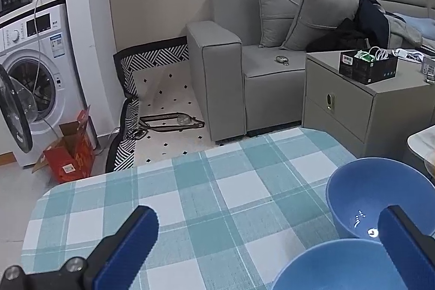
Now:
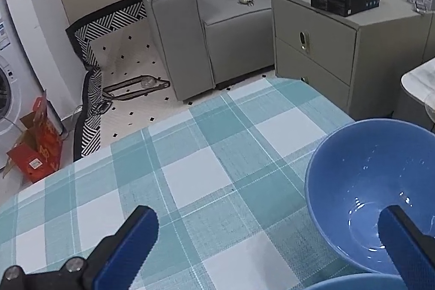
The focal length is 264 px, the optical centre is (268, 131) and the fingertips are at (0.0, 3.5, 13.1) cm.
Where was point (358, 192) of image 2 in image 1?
[361, 208]
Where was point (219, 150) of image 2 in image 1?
[261, 174]
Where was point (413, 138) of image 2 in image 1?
[406, 175]
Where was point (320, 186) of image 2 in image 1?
[335, 199]
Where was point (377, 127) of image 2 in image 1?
[379, 163]
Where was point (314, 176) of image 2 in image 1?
[331, 191]
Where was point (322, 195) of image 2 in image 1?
[336, 205]
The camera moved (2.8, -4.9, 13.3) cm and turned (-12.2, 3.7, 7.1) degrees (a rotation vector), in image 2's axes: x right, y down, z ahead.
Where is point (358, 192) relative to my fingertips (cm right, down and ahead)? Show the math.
In image 1: (361, 208)
Lens distortion: large, but it mostly cancels out here
Corrected for the turn = (361, 208) rotated by (12.2, -3.7, -7.1) degrees = (344, 139)
Disparity in y = 139 − 192 = -53 px
Pixels from centre = 139 − 131 = 8 px
Depth = (focal length × move down − pixels from centre × move ahead) ÷ disparity = (264 × (-4.9) − 8 × 13.3) ÷ (-53) = (-1293.6 − 106.4) ÷ (-53) = -1400 ÷ (-53) = 26.4 cm
Right of the camera ≈ 9.5 cm
Down from the camera ≈ 6.6 cm
Offset = (right, down, depth) − fingertips = (9.5, 6.6, 26.4) − (0.0, 3.5, 13.1) = (9.5, 3.1, 13.3) cm
Is that point where the fingertips would close? no
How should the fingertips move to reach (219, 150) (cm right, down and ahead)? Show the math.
In image 1: (261, 174)
Lens distortion: small
Corrected for the turn = (261, 174) rotated by (12.2, -3.7, -7.1) degrees = (246, 119)
Disparity in y = 119 − 150 = -31 px
Pixels from centre = 119 − 131 = -12 px
Depth = (focal length × move down − pixels from centre × move ahead) ÷ disparity = (264 × (-4.9) − (-12) × 13.3) ÷ (-31) = (-1293.6 − (-159.6)) ÷ (-31) = -1134 ÷ (-31) = 36.6 cm
Right of the camera = (x − centre x) × depth ÷ focal length = (219 − 268) × 36.6 ÷ 264 = -6.8 cm
Down from the camera = (y − centre y) × depth ÷ focal length = (150 − 131) × 36.6 ÷ 264 = 2.6 cm
Offset = (right, down, depth) − fingertips = (-6.8, 2.6, 36.6) − (0.0, 3.5, 13.1) = (-6.8, -0.9, 23.5) cm
Is that point where the fingertips would close? no
